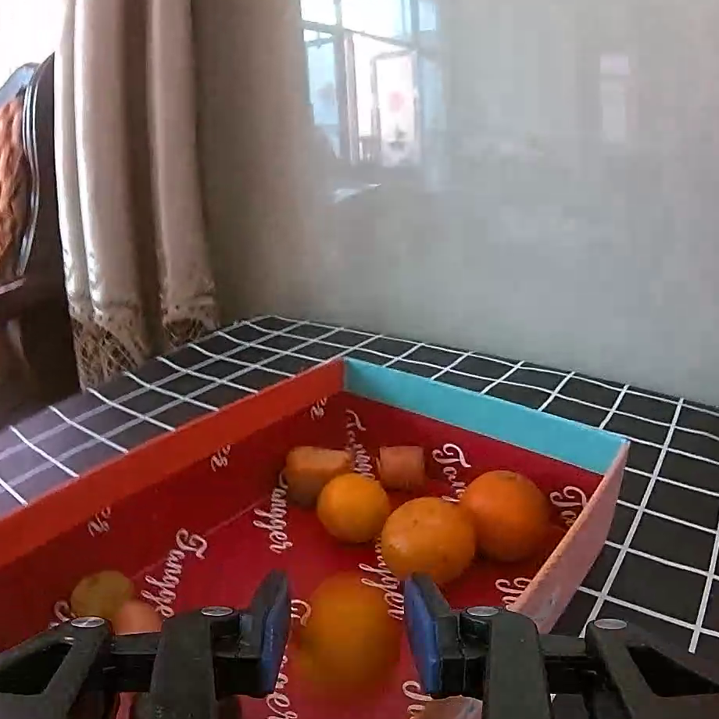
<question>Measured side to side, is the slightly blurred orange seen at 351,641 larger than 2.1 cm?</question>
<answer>yes</answer>
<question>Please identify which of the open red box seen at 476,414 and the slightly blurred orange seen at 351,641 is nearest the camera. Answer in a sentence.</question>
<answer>Of the open red box seen at 476,414 and the slightly blurred orange seen at 351,641, the shallower in depth is the slightly blurred orange.</answer>
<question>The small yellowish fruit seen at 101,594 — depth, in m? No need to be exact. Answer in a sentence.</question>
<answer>The range from the camera to the small yellowish fruit seen at 101,594 is 0.21 m.</answer>
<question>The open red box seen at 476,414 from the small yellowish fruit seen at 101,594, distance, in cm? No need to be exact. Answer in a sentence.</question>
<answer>The Euclidean distance from the open red box seen at 476,414 to the small yellowish fruit seen at 101,594 measures 19 cm.</answer>
